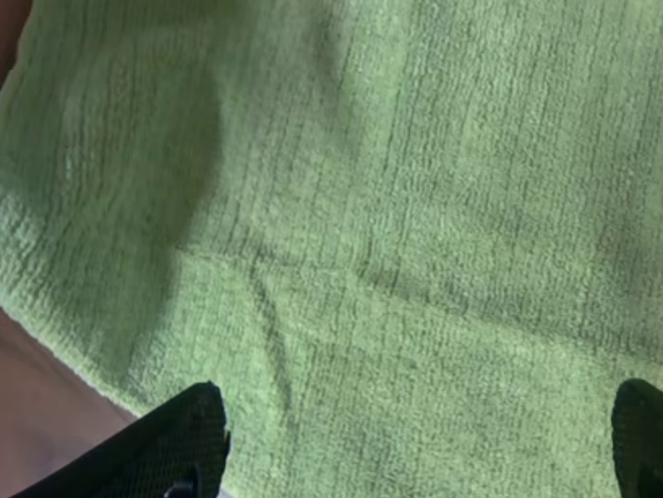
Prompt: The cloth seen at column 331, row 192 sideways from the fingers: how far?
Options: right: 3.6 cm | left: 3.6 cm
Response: left: 3.6 cm

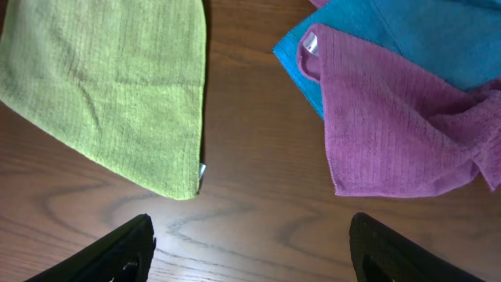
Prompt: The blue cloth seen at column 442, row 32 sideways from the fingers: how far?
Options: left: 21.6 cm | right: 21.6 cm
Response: right: 21.6 cm

